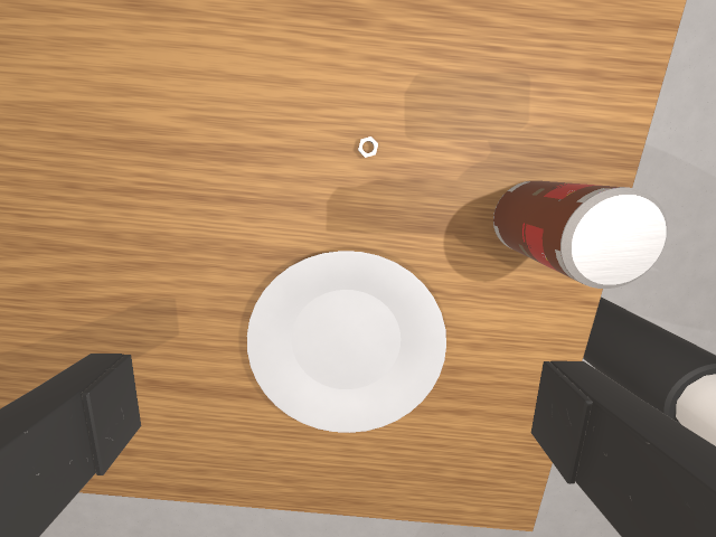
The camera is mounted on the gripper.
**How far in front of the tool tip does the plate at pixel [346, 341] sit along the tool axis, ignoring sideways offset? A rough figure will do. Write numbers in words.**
two hundred seventy millimetres

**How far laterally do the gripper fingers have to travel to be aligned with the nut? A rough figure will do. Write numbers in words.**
thirty-one millimetres to the right

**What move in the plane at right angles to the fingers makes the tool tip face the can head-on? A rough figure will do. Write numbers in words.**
one hundred fifty-four millimetres to the right; eighteen millimetres up

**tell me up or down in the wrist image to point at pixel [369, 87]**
up

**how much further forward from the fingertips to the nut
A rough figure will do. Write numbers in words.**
two hundred sixty-four millimetres

